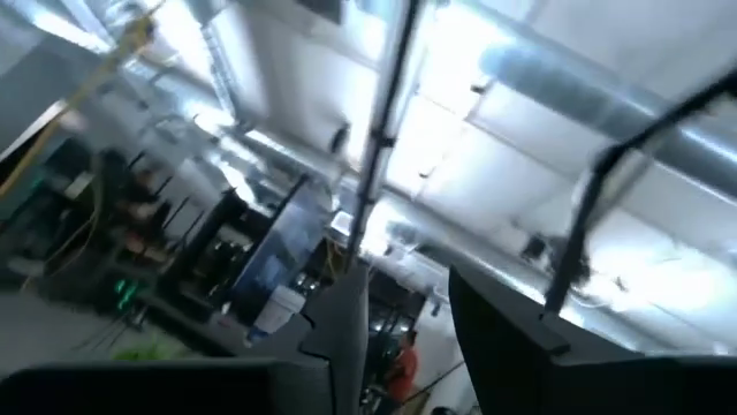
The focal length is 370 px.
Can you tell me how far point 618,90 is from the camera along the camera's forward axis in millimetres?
1128

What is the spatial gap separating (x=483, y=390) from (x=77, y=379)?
0.07m

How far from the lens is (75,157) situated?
3.34 meters

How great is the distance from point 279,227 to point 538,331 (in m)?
1.18

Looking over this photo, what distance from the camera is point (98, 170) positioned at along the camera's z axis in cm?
335.9

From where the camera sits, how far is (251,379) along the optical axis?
0.04 metres

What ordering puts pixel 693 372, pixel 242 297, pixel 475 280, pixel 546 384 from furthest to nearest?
1. pixel 242 297
2. pixel 475 280
3. pixel 546 384
4. pixel 693 372

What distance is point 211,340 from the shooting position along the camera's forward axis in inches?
42.03

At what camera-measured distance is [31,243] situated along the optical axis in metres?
3.48

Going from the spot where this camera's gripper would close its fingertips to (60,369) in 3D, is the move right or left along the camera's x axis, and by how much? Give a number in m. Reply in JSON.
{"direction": "left", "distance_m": 0.040}

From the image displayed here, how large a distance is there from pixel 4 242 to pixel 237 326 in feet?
11.67

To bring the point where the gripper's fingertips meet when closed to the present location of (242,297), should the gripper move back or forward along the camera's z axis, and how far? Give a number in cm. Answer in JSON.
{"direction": "forward", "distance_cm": 106.9}

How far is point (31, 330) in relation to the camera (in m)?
2.97

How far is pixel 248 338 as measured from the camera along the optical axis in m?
1.18

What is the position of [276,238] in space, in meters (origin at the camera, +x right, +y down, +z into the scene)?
(-0.308, 0.086, 1.215)

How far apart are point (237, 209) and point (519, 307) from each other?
1332mm

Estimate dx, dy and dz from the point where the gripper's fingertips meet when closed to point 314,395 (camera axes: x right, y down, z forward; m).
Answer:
(-0.018, 0.006, -0.060)

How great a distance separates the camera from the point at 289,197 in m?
1.17

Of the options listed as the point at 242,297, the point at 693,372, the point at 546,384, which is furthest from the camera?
the point at 242,297

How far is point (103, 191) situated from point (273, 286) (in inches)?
114.01

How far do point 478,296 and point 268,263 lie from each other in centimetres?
124.3

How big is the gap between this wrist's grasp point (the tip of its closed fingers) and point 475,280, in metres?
0.03

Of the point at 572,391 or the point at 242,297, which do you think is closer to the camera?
the point at 572,391

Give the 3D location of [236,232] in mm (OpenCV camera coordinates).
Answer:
(-464, 71, 1280)

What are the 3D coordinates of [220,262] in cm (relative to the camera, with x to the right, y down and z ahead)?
(-49.6, 16.7, 122.2)

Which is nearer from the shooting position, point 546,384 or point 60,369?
point 60,369
